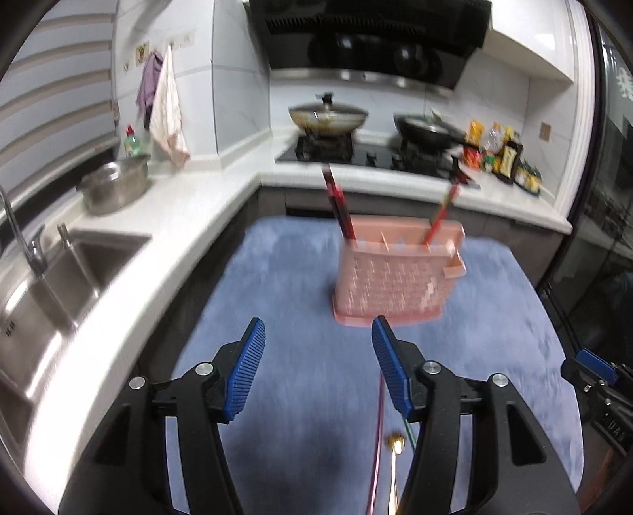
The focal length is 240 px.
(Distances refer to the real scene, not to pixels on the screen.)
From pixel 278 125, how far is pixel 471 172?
3.245ft

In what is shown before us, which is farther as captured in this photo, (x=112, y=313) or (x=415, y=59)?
(x=415, y=59)

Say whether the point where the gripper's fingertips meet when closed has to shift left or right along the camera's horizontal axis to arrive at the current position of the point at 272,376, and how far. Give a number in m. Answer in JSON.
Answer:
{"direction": "left", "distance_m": 0.059}

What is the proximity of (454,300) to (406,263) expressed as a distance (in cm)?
19.8

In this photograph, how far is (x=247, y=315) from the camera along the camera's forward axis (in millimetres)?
366

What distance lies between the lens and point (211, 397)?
6.4 cm

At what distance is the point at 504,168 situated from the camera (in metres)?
0.840

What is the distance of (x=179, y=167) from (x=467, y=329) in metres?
0.928

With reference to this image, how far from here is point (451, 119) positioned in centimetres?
98.0

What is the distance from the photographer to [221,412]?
6.0 cm

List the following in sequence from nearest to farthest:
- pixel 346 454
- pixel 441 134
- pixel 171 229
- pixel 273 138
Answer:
pixel 346 454 → pixel 171 229 → pixel 441 134 → pixel 273 138

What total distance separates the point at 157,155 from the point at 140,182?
21.1cm

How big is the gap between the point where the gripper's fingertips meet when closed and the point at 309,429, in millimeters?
200

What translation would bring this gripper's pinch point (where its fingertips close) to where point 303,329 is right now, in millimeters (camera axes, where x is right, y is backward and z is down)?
(-20, -221, 73)

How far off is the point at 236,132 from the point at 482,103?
1.233m

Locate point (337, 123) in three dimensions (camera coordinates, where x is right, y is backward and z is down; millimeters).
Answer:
(72, -772, -473)

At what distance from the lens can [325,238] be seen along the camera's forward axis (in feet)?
1.750

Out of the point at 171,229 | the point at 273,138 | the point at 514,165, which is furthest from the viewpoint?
the point at 273,138

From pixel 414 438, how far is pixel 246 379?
0.864ft

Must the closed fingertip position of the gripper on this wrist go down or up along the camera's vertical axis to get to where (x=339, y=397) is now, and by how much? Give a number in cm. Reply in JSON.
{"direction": "down", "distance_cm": 14.2}

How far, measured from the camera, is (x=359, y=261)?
0.287 metres

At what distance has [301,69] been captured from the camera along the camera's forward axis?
885mm

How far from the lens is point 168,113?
21.29 inches

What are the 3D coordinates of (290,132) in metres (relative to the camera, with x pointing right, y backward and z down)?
(-0.140, -1.158, -0.651)

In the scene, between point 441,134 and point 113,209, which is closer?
point 113,209

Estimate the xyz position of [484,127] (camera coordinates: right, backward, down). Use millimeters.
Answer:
(915, -955, -708)
